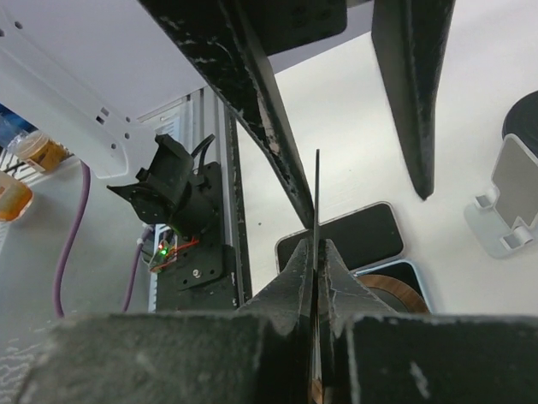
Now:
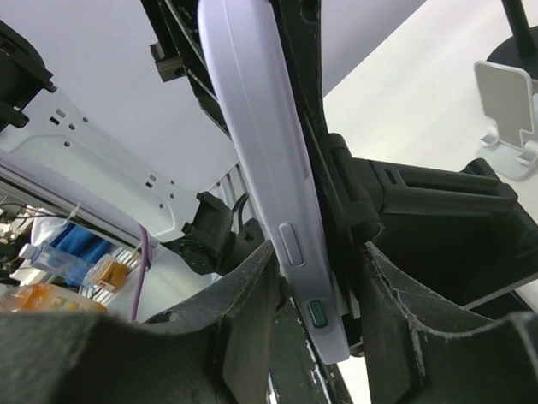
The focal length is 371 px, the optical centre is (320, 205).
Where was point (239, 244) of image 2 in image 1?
[194, 199]
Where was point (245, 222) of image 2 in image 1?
[206, 165]
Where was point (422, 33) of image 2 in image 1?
[464, 24]
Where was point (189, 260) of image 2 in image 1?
[139, 208]
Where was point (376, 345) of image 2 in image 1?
on the gripper
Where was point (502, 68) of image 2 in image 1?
[534, 161]
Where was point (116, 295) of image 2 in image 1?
[46, 178]
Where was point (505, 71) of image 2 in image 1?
[535, 166]
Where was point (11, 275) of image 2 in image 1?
out of view
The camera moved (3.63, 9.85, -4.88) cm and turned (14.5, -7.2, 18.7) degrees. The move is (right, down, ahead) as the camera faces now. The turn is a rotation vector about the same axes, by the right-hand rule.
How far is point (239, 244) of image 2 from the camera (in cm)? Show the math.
Match in image 1: (194, 199)
Lens distortion: small
With the camera's turn undone = (194, 199) rotated by (-14.5, 7.2, -18.7) degrees = (260, 326)
Shift in y = 326 - 244 = 82 px
Pixels from centre = 326 - 205 = 121 px
Depth = (focal length * move down - pixels from centre * move ahead) / shift = (371 * 9.85 - 121 * (-4.88)) / 82 = (3654.35 - (-590.48)) / 82 = 4244.83 / 82 = 51.8 cm
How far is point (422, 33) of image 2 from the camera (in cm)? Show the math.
Match in image 1: (464, 24)
Lens distortion: small
With the camera's turn undone = (464, 24) rotated by (-14.5, 7.2, -18.7) degrees = (453, 82)
Shift in y = 82 - 33 = 49 px
Pixels from centre = 82 - 205 = -123 px
Depth = (focal length * move down - pixels from centre * move ahead) / shift = (371 * 9.85 - (-123) * (-4.88)) / 49 = (3654.35 - 600.24) / 49 = 3054.11 / 49 = 62.3 cm
